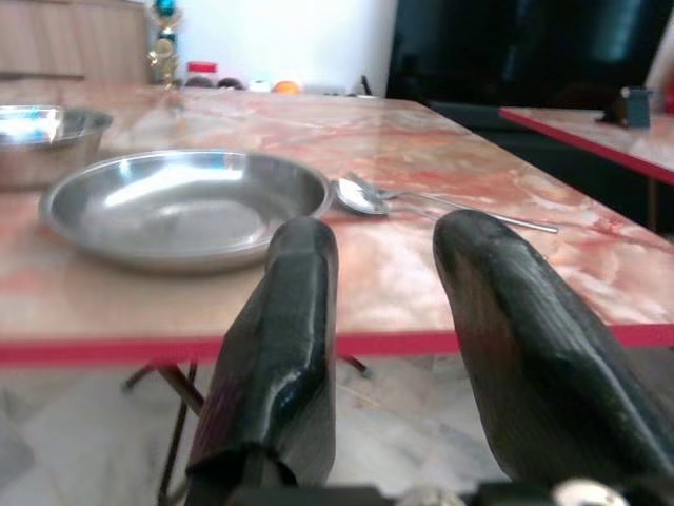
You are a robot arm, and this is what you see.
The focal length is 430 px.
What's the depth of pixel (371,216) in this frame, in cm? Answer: Pixel (371,216) sits about 36.0 cm away.
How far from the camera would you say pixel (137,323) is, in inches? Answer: Roughly 8.4 in.
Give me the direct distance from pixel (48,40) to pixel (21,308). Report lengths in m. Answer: Roughly 1.028 m.
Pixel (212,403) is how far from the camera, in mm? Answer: 75 mm or so.
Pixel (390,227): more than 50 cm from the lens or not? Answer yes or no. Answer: No.
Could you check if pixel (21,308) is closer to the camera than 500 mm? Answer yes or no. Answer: Yes.
